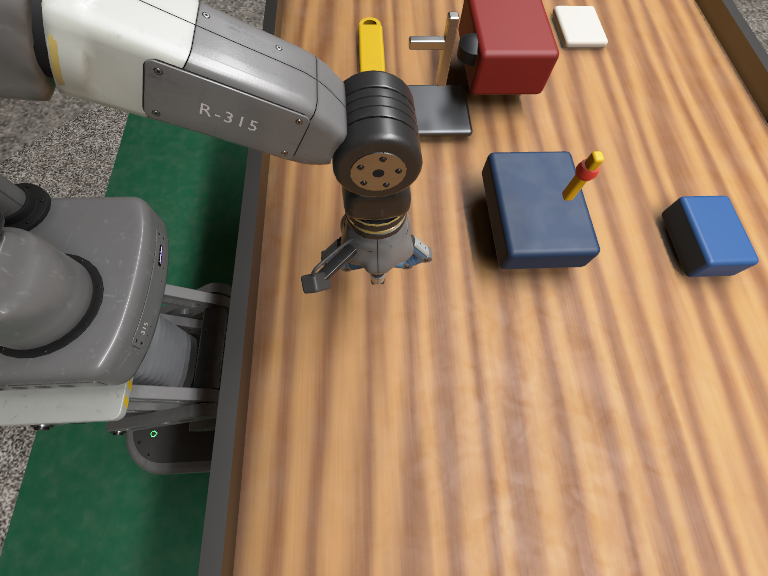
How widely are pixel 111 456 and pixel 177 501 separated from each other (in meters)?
0.269

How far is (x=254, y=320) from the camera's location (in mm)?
530

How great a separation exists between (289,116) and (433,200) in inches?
16.75

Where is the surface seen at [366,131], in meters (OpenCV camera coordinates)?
(-0.011, -0.100, 0.243)

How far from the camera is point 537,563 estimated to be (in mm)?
433

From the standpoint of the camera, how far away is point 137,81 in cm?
19.8

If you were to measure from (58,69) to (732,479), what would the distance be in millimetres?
742

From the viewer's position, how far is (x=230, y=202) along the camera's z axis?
1.627m

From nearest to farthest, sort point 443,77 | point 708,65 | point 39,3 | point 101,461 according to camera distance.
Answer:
1. point 39,3
2. point 443,77
3. point 708,65
4. point 101,461

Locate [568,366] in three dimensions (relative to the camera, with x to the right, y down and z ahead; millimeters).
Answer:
(254, 108, 524)

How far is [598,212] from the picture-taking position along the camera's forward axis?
2.056 ft

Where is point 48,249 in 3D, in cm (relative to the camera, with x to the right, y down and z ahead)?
(-39.7, -4.6, 45.1)

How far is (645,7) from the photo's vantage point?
0.849m

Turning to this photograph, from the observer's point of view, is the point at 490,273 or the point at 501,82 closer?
the point at 490,273

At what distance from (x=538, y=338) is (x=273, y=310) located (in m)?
0.378

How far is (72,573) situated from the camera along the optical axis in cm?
110.6

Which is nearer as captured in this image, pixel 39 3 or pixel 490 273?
pixel 39 3

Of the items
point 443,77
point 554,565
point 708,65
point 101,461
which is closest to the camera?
point 554,565

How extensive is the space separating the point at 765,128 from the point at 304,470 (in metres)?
0.997

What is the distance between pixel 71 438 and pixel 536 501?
1460 mm

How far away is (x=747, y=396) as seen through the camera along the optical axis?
1.691ft

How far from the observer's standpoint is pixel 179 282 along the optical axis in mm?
1475

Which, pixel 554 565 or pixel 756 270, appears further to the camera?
pixel 756 270
